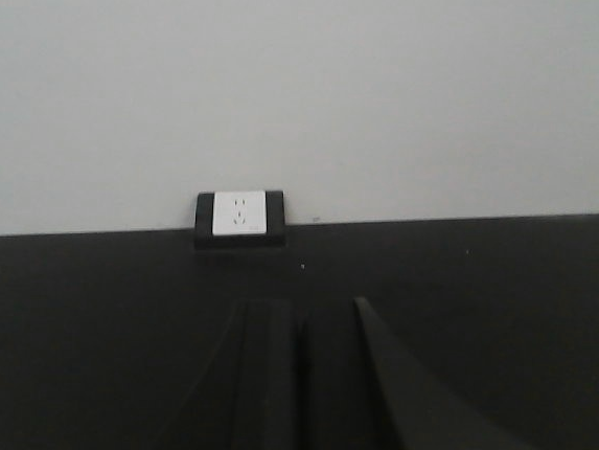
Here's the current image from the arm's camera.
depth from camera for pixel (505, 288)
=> It's about 71.6 centimetres away.
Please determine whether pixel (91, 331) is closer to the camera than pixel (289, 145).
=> yep
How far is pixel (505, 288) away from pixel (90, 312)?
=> Close to 55.4 centimetres.
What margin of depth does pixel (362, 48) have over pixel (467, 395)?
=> About 25.1 centimetres.
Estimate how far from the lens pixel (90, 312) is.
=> 68.1 centimetres.
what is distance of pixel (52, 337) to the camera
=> I'd say 63.7 centimetres.
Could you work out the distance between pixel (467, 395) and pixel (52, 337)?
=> About 48.0 centimetres apart.
